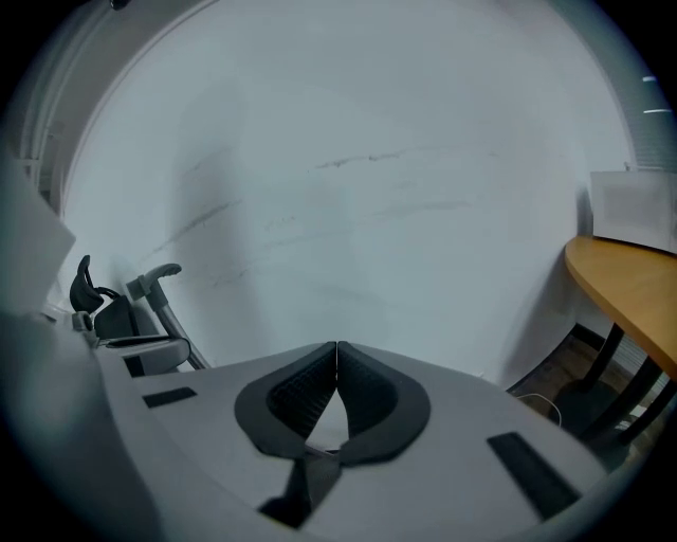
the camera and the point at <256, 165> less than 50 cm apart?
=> yep
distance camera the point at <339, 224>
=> 26.6 cm
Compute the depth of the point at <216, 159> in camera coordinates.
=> 22.9 cm
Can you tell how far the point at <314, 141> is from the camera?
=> 22.9 cm
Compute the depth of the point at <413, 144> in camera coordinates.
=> 22.9 cm
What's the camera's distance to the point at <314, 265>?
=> 28.4 cm
